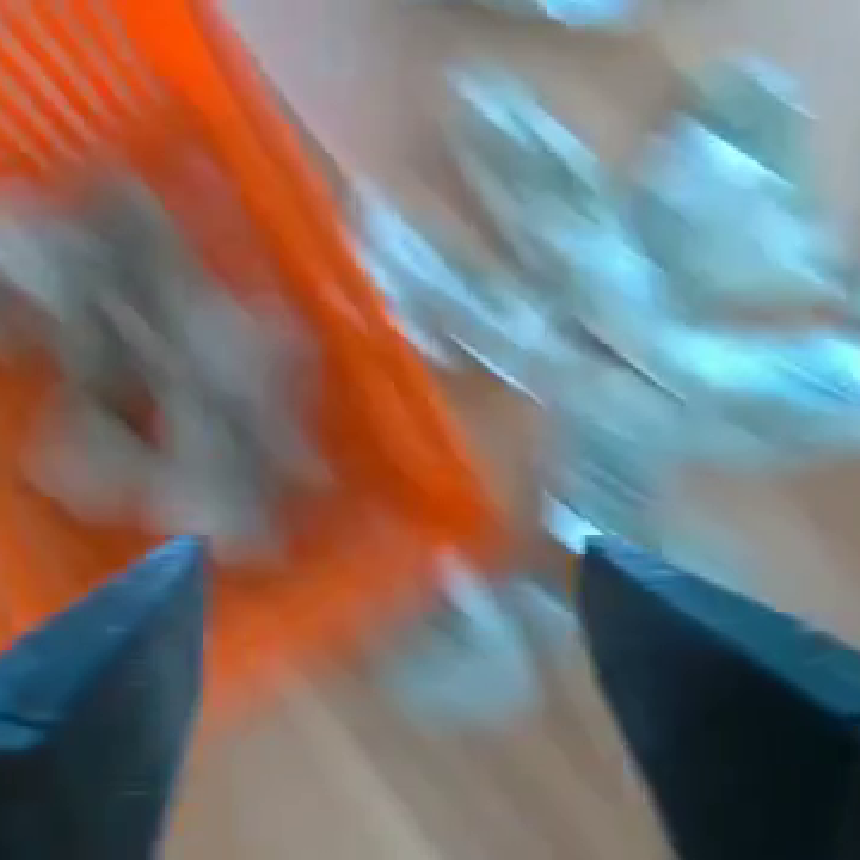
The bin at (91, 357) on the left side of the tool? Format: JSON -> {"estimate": true}
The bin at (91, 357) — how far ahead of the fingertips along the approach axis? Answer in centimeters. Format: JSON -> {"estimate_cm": 10.3}
